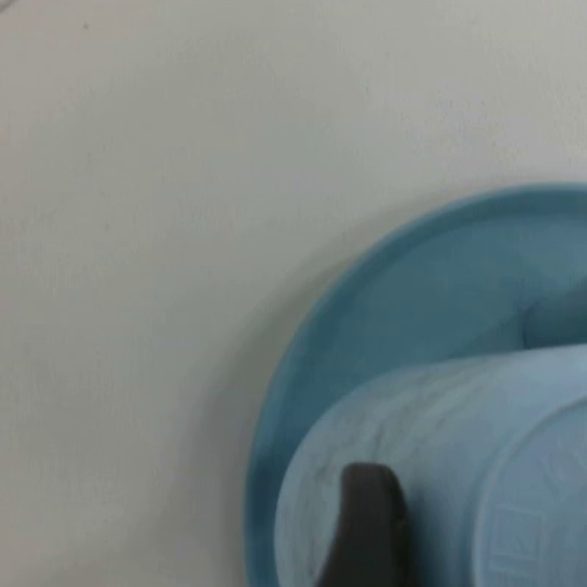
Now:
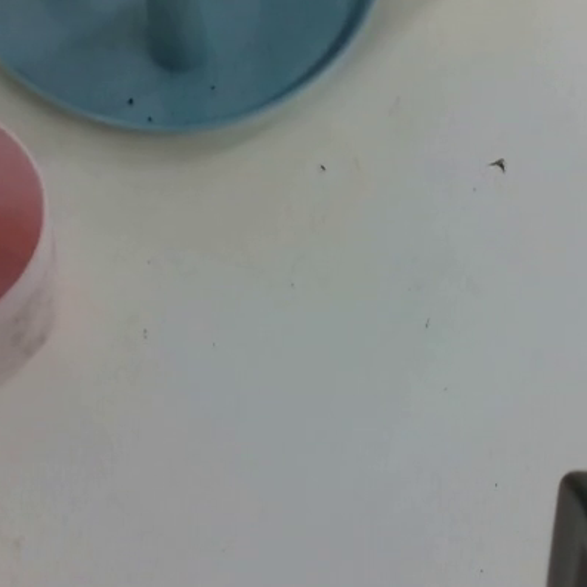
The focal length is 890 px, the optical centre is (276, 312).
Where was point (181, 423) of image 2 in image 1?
out of view
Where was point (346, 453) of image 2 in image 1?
out of view
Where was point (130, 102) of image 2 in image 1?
out of view
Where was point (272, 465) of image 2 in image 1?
out of view
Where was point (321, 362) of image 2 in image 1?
out of view
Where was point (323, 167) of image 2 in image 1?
out of view
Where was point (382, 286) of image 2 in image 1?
out of view
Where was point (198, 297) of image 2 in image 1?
out of view
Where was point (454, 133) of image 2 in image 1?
out of view
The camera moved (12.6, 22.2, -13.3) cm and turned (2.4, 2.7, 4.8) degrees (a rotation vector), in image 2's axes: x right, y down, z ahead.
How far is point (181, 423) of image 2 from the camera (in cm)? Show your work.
In image 1: out of view, so can't triangulate
Depth by eye ≈ 33.9 cm
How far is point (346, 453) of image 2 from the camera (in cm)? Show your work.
In image 1: out of view, so can't triangulate
Depth by eye ≈ 33.9 cm
